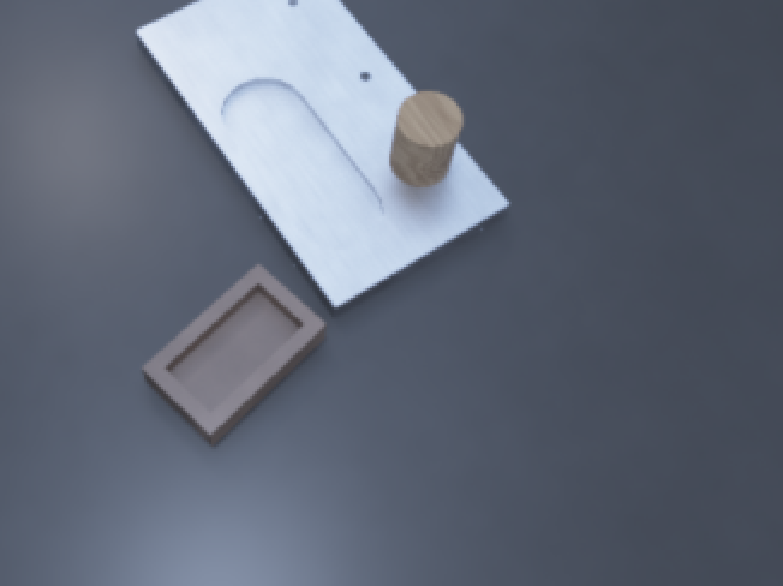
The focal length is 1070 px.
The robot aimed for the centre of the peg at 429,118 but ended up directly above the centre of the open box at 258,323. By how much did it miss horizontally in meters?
Around 0.14 meters.

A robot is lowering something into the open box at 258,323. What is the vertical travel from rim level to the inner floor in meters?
Around 0.01 meters.

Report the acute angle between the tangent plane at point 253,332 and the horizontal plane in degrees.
Around 0°.

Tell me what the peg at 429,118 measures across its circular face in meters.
Around 0.03 meters.

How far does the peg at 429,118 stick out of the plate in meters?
Around 0.04 meters.

